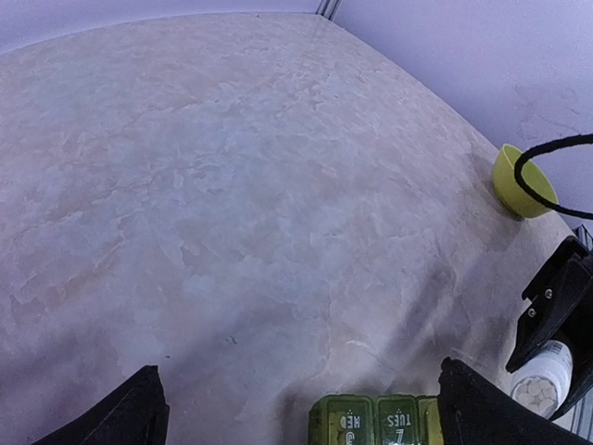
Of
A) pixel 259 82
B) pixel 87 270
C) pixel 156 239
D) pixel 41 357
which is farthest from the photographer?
pixel 259 82

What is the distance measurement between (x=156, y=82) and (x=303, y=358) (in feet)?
0.91

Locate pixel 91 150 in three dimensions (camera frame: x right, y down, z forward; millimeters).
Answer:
(-154, -54, 207)

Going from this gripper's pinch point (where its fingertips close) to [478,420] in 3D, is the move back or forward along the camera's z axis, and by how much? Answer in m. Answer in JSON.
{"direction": "back", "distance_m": 0.027}

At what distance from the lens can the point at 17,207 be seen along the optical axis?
15.9 cm

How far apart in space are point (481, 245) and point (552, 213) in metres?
0.29

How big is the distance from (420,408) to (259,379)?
9.1cm

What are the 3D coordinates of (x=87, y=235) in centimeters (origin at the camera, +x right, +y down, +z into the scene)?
(-12.7, 0.8, 17.0)

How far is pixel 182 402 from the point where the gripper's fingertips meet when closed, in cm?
8.2

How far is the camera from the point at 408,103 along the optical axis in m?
0.45

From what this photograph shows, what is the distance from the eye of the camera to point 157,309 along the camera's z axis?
163 millimetres

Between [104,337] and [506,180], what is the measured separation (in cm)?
43.5

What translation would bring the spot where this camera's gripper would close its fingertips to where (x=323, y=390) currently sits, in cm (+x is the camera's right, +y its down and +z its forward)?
(1.3, 4.3, 7.3)

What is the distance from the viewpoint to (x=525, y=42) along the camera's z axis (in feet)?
1.43

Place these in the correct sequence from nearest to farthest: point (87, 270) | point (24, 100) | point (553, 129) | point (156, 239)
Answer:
point (87, 270) → point (156, 239) → point (24, 100) → point (553, 129)

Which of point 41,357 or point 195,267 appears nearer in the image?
point 41,357

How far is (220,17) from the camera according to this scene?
0.43 m

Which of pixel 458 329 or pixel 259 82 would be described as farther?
pixel 259 82

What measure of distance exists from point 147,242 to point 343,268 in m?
0.13

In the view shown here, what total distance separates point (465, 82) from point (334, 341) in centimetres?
59.9

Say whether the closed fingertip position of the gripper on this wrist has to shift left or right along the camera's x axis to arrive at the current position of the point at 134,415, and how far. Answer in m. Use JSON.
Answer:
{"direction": "left", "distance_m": 0.048}

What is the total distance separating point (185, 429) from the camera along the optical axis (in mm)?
131

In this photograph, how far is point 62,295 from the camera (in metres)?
0.14

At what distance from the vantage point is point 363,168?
0.30 metres

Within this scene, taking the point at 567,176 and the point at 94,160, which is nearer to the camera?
the point at 94,160

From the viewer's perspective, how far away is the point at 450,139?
0.43 metres

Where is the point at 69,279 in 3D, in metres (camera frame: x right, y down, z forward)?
(-0.128, 0.032, 0.151)
